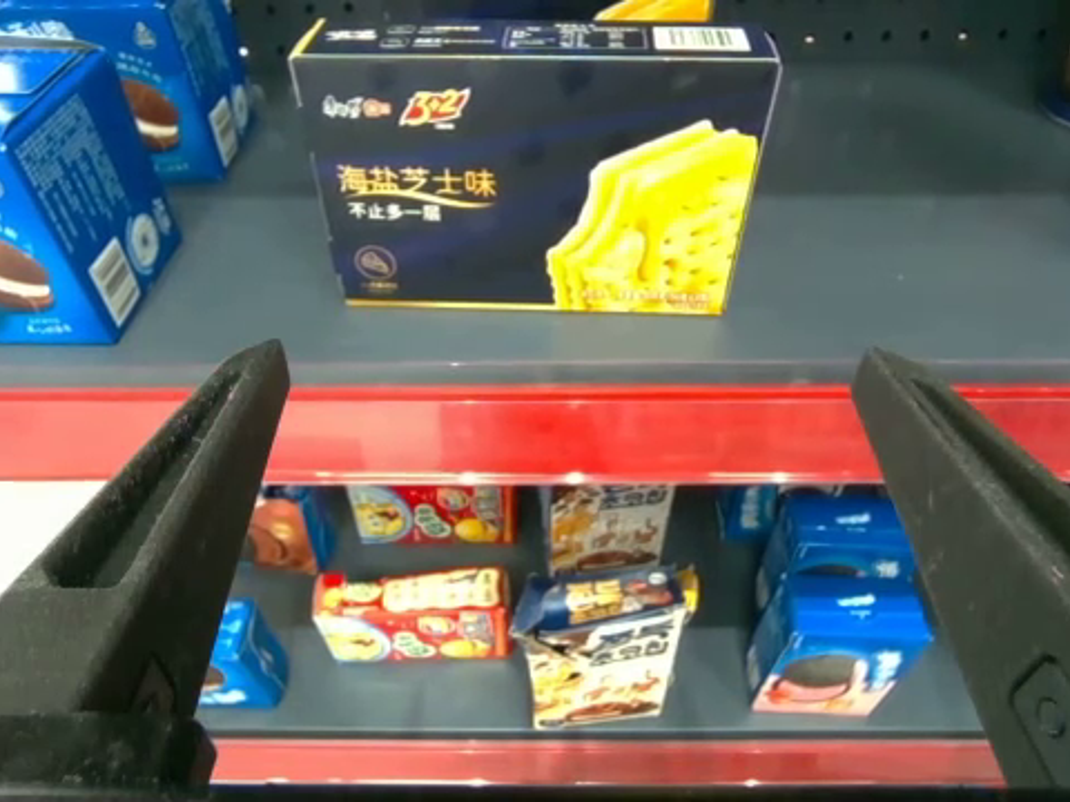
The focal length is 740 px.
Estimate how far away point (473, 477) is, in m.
0.31
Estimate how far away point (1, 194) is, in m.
0.25
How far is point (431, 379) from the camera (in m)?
0.30
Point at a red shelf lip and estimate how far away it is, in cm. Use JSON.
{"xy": [484, 433], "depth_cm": 29.9}
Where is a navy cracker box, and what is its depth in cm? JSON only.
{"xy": [540, 148], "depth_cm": 26.3}
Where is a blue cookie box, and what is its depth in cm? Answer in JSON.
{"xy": [248, 656], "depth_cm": 57.5}
